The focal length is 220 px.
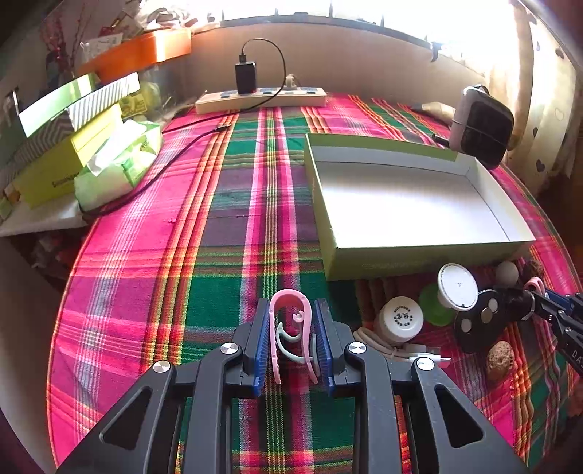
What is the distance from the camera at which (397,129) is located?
31.5 cm

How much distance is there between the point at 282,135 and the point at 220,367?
0.935ft

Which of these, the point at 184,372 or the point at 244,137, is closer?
the point at 184,372

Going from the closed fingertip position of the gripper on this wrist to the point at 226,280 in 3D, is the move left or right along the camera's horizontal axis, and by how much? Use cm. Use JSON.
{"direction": "left", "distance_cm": 4.4}

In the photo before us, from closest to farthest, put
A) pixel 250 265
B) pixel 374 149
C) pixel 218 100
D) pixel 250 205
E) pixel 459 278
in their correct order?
pixel 459 278, pixel 250 265, pixel 250 205, pixel 374 149, pixel 218 100

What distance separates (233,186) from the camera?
0.685 feet

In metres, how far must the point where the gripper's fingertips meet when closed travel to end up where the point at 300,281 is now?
0.022

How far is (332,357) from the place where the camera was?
0.233ft

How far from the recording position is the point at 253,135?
27.8 cm

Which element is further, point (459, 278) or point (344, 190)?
point (344, 190)

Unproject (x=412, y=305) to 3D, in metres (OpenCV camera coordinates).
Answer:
(0.072, 0.034, 0.116)

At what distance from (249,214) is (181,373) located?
5.50 inches

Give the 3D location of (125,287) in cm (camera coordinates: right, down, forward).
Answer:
(-12.9, 3.1, 13.9)

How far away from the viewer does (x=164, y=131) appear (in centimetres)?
31.2

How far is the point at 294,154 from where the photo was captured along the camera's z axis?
0.241m

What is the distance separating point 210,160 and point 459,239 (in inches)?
10.99

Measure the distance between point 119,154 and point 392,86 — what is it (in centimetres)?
65.6

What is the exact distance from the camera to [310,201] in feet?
0.632

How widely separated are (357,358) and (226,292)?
0.098 m

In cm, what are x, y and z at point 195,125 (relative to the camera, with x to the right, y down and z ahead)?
(-16.3, -20.9, 31.9)

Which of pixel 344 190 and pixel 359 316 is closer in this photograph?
pixel 359 316

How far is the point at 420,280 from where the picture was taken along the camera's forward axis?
0.479ft

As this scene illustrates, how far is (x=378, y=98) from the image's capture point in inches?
17.84

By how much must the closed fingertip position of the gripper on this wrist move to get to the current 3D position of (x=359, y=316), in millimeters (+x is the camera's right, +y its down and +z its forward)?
(43, 8, 2)

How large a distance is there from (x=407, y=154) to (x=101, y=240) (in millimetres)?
347

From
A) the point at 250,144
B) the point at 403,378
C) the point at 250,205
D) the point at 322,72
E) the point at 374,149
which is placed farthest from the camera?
the point at 322,72

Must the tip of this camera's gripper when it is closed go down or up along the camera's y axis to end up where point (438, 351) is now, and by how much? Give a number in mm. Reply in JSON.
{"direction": "down", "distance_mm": 31}
